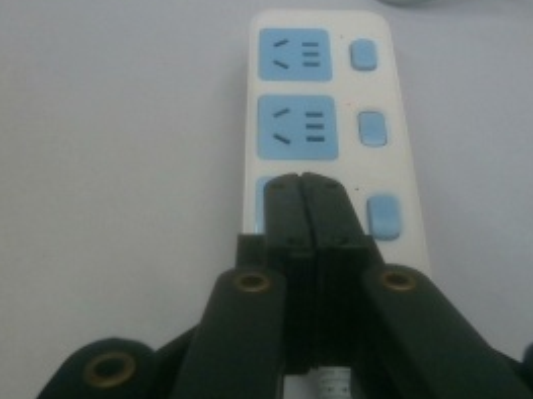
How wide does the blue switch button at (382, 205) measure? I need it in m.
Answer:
0.013 m.
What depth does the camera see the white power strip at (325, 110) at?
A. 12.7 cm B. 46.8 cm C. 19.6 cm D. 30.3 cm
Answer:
C
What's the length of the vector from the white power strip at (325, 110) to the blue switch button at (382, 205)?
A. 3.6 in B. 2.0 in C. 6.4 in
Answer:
B
